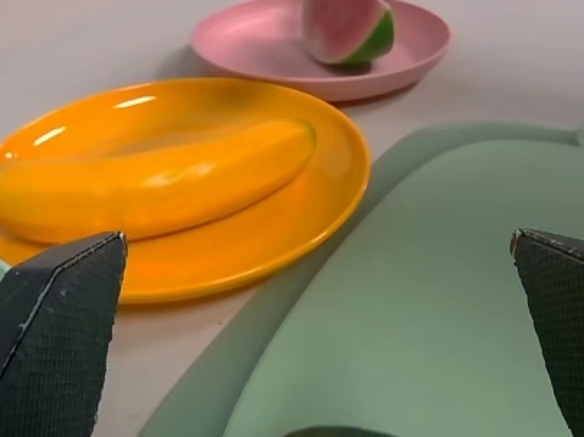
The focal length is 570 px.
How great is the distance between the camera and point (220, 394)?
0.192 metres

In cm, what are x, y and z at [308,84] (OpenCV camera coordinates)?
(1.0, -8.3, 34.8)

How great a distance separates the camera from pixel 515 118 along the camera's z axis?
359 mm

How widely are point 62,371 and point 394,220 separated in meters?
0.204

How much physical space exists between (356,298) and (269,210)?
0.223ft

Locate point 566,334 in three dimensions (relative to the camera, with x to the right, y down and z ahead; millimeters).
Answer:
(42, 18, 89)

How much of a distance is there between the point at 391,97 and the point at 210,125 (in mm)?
132

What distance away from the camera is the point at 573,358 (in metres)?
0.087

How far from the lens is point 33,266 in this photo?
0.255ft

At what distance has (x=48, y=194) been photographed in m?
0.236

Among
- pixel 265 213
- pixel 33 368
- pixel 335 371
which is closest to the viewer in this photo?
pixel 33 368

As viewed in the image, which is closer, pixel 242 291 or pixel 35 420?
pixel 35 420

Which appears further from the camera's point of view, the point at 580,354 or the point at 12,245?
the point at 12,245

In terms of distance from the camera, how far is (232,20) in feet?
1.525

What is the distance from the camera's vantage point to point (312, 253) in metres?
0.253

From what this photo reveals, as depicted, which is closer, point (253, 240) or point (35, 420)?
point (35, 420)

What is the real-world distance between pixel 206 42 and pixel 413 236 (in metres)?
0.262

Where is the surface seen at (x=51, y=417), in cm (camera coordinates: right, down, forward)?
(-3.0, 2.5, 7.0)

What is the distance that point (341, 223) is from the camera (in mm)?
241

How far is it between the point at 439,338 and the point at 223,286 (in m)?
0.082

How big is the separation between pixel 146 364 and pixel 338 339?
7.0 cm

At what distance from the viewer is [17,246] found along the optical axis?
246 mm

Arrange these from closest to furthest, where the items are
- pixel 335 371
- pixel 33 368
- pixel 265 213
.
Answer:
pixel 33 368 → pixel 335 371 → pixel 265 213
